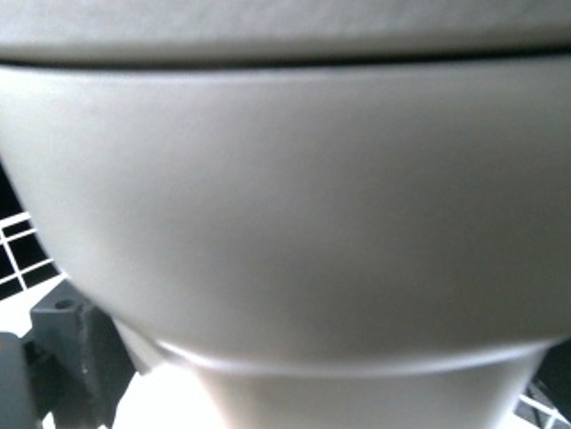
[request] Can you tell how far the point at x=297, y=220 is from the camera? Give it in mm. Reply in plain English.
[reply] In camera coordinates, the point at x=297, y=220 has a depth of 42 mm.
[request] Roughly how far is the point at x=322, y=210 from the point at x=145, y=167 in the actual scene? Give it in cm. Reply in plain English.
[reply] Measured in 3D, the distance from the point at x=322, y=210 to the point at x=145, y=167 is 2.0 cm.
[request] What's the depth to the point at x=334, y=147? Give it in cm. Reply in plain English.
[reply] The point at x=334, y=147 sits 3.9 cm from the camera.
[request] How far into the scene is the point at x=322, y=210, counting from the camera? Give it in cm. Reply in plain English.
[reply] Relative to the camera, the point at x=322, y=210 sits at a depth of 4.2 cm.
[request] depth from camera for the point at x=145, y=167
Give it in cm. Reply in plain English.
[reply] The distance from the camera to the point at x=145, y=167 is 4.2 cm.
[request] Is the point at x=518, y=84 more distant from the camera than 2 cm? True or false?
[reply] true
